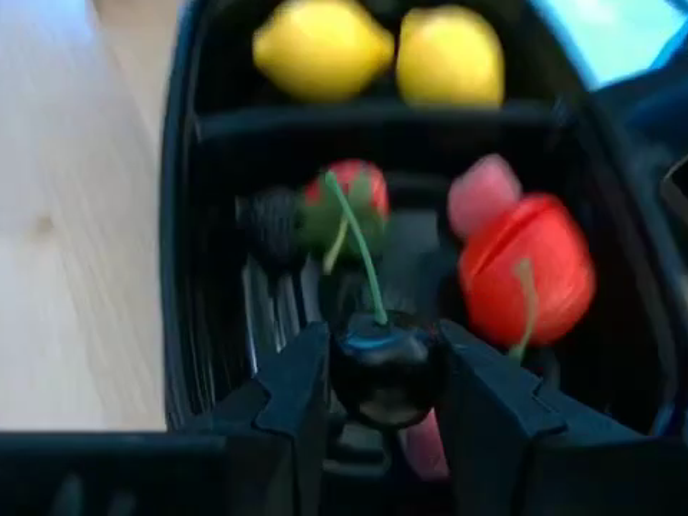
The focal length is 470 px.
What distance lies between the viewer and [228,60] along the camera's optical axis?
204 mm

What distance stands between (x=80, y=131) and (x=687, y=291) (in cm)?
24.7

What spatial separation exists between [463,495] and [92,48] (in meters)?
0.26

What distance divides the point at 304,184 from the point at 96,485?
16.4 cm

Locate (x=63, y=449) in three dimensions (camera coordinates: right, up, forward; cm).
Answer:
(-2.1, -1.5, 3.5)

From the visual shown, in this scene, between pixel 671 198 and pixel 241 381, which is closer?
pixel 241 381

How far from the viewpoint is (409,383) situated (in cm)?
9.5

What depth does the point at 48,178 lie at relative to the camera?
0.20 m

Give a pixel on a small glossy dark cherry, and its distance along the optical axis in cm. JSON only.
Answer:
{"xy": [383, 376], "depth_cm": 9.4}

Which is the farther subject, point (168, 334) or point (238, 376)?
point (238, 376)

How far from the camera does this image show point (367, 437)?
158 millimetres

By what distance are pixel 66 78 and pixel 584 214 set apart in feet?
0.80

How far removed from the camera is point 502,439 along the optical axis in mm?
67

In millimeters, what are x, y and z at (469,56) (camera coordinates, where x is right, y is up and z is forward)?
(53, 85, 197)

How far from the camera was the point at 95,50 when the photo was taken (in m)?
0.24

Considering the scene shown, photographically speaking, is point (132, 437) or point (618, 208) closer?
point (132, 437)

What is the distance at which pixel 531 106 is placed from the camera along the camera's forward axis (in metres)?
0.18

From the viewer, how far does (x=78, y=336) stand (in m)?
0.17
